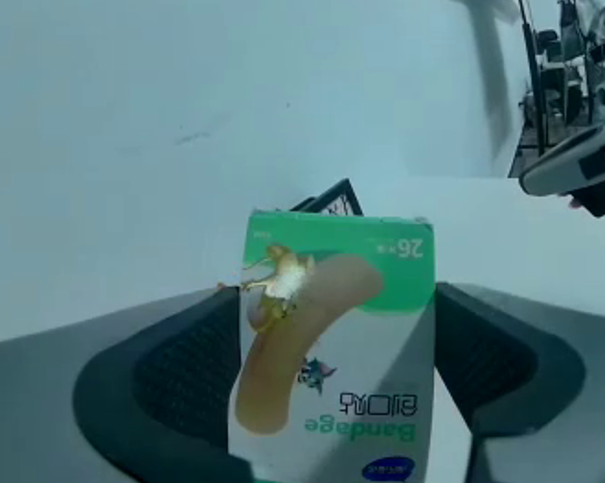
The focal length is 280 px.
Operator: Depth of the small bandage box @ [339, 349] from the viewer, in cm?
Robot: 9.2
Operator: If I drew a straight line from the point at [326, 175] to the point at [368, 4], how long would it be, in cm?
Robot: 50.3
